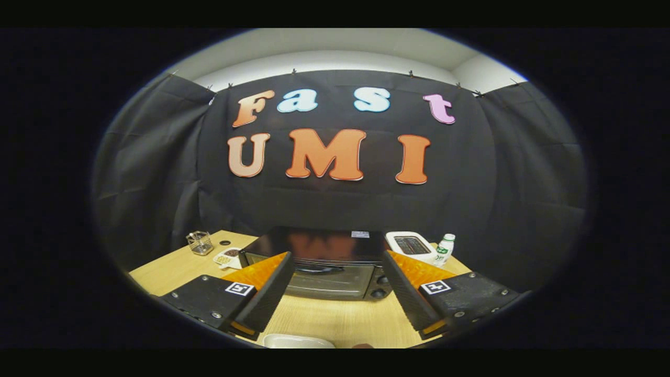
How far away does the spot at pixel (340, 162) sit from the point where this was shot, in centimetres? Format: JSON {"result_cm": 80.5}
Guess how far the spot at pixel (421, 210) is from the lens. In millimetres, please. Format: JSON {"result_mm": 811}
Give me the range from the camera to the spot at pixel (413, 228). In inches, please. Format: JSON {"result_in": 32.4}
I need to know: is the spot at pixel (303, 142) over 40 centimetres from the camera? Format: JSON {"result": true}
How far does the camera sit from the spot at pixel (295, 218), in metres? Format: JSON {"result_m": 0.860}
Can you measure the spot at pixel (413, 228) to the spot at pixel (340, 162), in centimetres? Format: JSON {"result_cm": 54.9}
